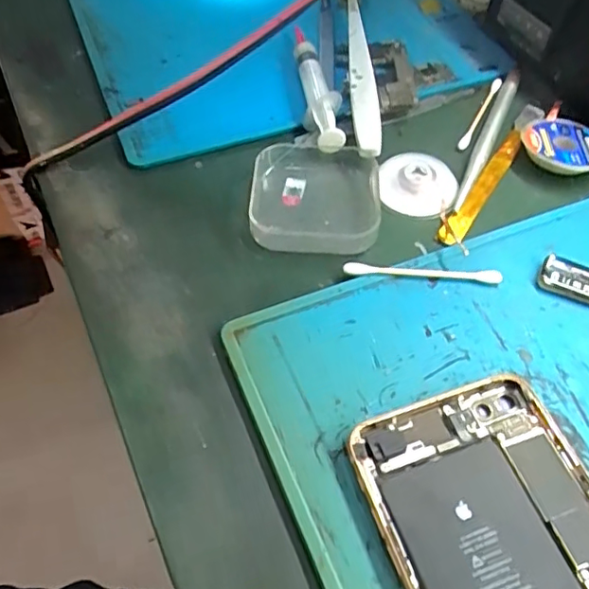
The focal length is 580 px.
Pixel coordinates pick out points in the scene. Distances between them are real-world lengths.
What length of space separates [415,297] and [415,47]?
189 mm

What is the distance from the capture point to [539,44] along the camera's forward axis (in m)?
0.324

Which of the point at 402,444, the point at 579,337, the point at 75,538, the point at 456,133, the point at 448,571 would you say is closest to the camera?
the point at 448,571

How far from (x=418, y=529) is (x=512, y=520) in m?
0.033

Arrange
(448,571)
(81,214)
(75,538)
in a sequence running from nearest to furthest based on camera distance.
1. (448,571)
2. (81,214)
3. (75,538)

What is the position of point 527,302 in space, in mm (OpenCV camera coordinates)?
(104, 4, 257)

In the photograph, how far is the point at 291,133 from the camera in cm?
31.8

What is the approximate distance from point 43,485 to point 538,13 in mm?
941

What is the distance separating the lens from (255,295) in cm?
25.7

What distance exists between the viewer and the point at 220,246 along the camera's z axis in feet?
0.901

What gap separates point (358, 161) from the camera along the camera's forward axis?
0.992 feet

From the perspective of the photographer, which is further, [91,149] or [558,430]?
[91,149]

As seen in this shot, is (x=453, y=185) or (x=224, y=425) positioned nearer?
(x=224, y=425)

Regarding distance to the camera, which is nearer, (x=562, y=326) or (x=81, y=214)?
(x=562, y=326)

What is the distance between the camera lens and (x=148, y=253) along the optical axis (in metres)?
0.271

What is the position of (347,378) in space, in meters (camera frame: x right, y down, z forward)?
(0.021, 0.034, 0.235)

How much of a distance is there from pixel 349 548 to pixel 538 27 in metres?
0.289

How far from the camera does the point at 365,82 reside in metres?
0.329

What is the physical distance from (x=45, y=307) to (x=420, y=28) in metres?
0.990

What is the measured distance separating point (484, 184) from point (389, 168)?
0.050m

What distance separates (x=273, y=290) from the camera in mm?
259

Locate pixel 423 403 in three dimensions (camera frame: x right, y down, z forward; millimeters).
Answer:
(50, 42, 221)

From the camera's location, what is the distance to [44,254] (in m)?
1.223
